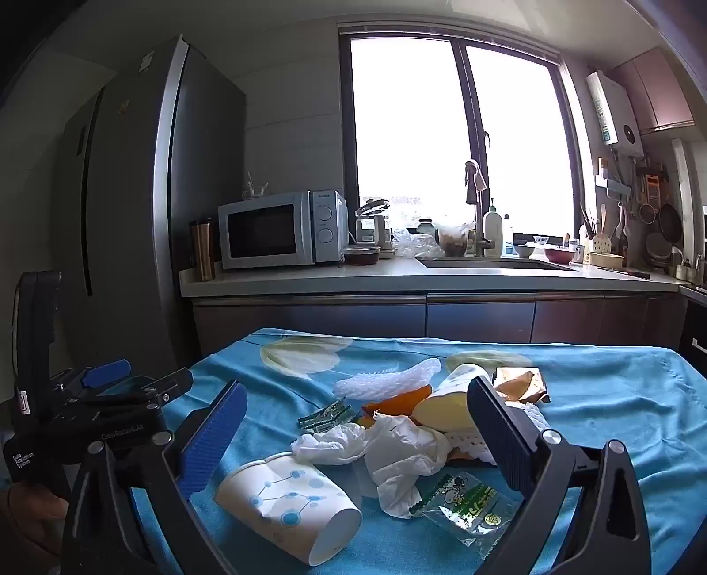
I need to know which is nearer the camera, the brown wrapper near (522, 383) or the spot at pixel (509, 167).
Out of the brown wrapper near (522, 383) and the spot at pixel (509, 167), closest to the camera is the brown wrapper near (522, 383).
What's the distance from my viewpoint to the tipped paper cup near (287, 504)?
From the lens, the tipped paper cup near (287, 504) is about 13.1 centimetres away.
Give me the depth of the spot at pixel (298, 124).
From the lens, the spot at pixel (298, 124) is about 108.2 centimetres away.
How much is the distance from the tall grey fridge near (133, 199) to the tipped paper cup near (287, 504)?
The straight-line distance between the tall grey fridge near (133, 199) and the tipped paper cup near (287, 504) is 92.1 centimetres.
